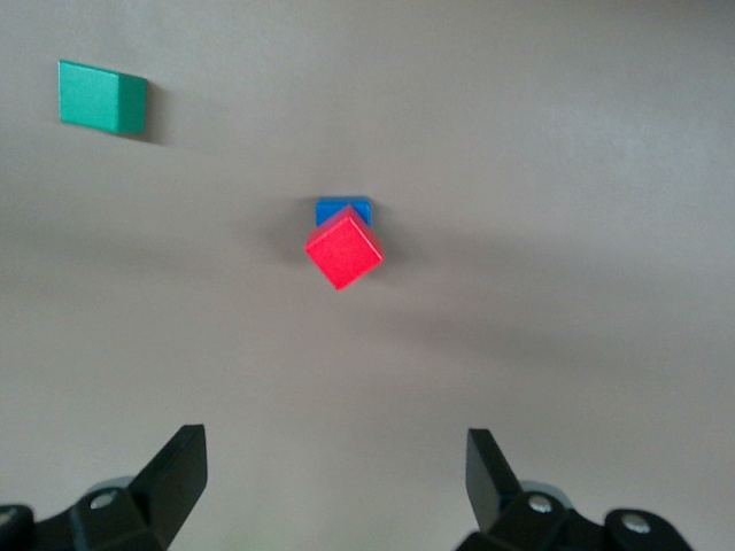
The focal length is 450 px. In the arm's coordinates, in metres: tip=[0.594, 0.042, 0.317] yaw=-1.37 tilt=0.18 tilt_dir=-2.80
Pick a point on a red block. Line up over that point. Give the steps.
Red block: at (342, 246)
Going straight down, the gripper lands at: (347, 272)
Gap right in the picture: about -0.004 m
Gap up in the picture: about 0.022 m
Picture right, in the arm's axes = (cos(yaw), sin(yaw)) = (cos(-1.37), sin(-1.37)) = (0.199, -0.980)
Picture up, in the arm's axes = (-sin(yaw), cos(yaw)) = (0.980, 0.199)
Move = gap right * picture right + gap up * picture up = -0.004 * (0.199, -0.980) + 0.022 * (0.980, 0.199) = (0.021, 0.008) m
Goal = tip + move = (0.594, 0.042) + (0.021, 0.008) = (0.615, 0.050) m
Distance to move = sqrt(0.021^2 + 0.008^2) = 0.022 m
Lined up already (within 0.02 m)? 0.022 >= 0.02, so no
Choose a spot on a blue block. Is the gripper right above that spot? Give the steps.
Blue block: at (327, 207)
Going straight down, the gripper lands at: (347, 272)
Gap right in the picture: about -0.018 m
Gap up in the picture: about 0.049 m
Picture right, in the arm's axes = (cos(yaw), sin(yaw)) = (cos(-1.37), sin(-1.37)) = (0.199, -0.980)
Picture up, in the arm's axes = (-sin(yaw), cos(yaw)) = (0.980, 0.199)
Move = gap right * picture right + gap up * picture up = -0.018 * (0.199, -0.980) + 0.049 * (0.980, 0.199) = (0.044, 0.027) m
Goal = tip + move = (0.594, 0.042) + (0.044, 0.027) = (0.638, 0.069) m
Distance to move = sqrt(0.044^2 + 0.027^2) = 0.052 m
Lined up (within 0.02 m)? 0.052 >= 0.02, so no
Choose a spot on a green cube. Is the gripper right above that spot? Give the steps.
Green cube: at (98, 98)
Going straight down, the gripper lands at: (347, 272)
Gap right in the picture: about -0.203 m
Gap up in the picture: about 0.142 m
Picture right, in the arm's axes = (cos(yaw), sin(yaw)) = (cos(-1.37), sin(-1.37)) = (0.199, -0.980)
Picture up, in the arm's axes = (-sin(yaw), cos(yaw)) = (0.980, 0.199)
Move = gap right * picture right + gap up * picture up = -0.203 * (0.199, -0.980) + 0.142 * (0.980, 0.199) = (0.099, 0.227) m
Goal = tip + move = (0.594, 0.042) + (0.099, 0.227) = (0.693, 0.269) m
Distance to move = sqrt(0.099^2 + 0.227^2) = 0.248 m
Lined up (within 0.02 m)? 0.248 >= 0.02, so no
